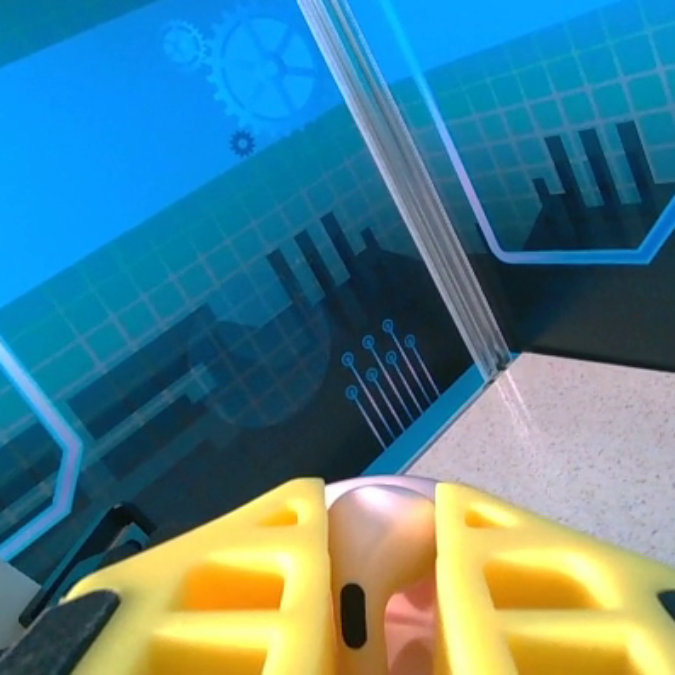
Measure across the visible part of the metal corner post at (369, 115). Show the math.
True size ≈ 5.6 cm
Endpoints: (355, 123), (395, 104)
Size in the image = √((395 - 355)² + (123 - 104)²) = 44 px
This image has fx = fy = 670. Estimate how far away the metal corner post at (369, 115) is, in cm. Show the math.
Depth = focal length × true size / size in the image = 670 × 5.6 / 44 = 85.3 cm
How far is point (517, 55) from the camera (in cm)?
67.4
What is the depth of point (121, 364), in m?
0.689
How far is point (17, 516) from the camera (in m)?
0.635
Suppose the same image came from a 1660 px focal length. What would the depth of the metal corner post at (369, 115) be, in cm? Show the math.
Depth = focal length × true size / size in the image = 1660 × 5.6 / 44 = 211.3 cm
